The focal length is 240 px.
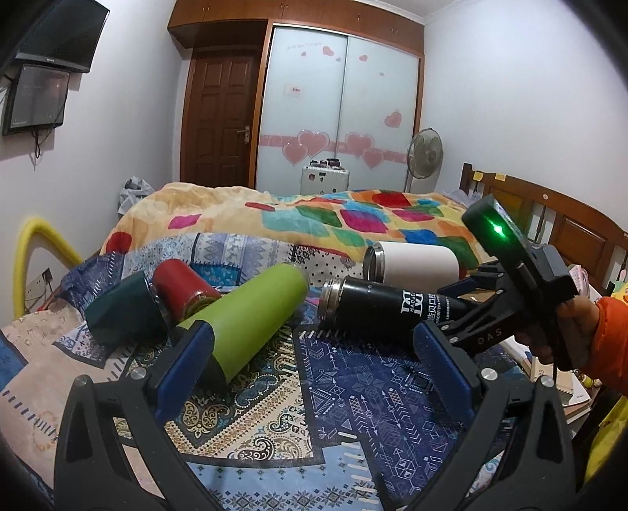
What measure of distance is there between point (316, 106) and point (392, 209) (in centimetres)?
140.6

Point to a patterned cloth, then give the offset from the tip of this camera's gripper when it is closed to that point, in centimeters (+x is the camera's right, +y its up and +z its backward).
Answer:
[353,397], offset (3.5, -9.2, -5.3)

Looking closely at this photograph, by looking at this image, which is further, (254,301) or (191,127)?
(191,127)

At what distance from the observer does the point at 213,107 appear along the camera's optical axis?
7.030 feet

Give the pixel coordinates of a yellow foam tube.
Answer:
(34,227)

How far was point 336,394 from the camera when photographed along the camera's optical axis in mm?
188

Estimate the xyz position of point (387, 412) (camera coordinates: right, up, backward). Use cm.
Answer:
(6.2, -13.6, -16.7)

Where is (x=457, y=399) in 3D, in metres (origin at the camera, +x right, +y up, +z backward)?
(0.050, -0.051, -0.062)

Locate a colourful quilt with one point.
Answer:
(314, 212)

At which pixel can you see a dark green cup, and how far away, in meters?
(122, 311), 0.178 meters

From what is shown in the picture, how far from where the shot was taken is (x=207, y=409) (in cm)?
15.5

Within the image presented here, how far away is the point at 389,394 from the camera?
0.611 ft

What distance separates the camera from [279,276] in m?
0.267

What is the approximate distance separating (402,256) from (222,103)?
2.714 m

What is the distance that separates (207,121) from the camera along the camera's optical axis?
2.198m

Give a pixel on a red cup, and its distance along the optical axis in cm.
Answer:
(183, 293), 22.0 cm

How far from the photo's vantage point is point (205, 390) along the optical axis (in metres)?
0.172

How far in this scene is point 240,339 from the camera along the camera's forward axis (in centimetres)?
18.2

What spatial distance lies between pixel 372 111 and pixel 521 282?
2.249 metres

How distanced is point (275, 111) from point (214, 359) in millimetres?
2120

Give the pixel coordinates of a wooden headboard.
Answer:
(550, 220)

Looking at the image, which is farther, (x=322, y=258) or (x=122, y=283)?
(x=322, y=258)
